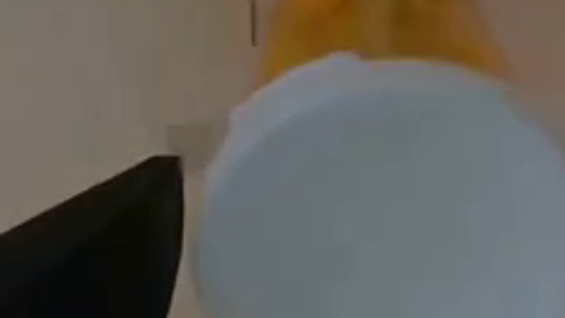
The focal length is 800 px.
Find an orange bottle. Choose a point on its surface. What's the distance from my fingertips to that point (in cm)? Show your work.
Where the fingertips would meet: pixel (460, 201), depth ≈ 11.0 cm
Orange bottle: pixel (387, 216), depth ≈ 8.3 cm
Forward = object depth - fingertip depth = 8.3 - 11.0 = -2.7 cm
Right of the fingertips ≈ -1.0 cm
Down from the fingertips ≈ -0.3 cm
Straight-line distance = sqrt(forward^2 + right^2 + down^2) = sqrt((-2.7)^2 + (-1.0)^2 + (-0.3)^2) = 2.9 cm
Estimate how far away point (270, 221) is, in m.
0.083
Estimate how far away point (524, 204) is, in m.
0.083
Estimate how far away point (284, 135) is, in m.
0.080
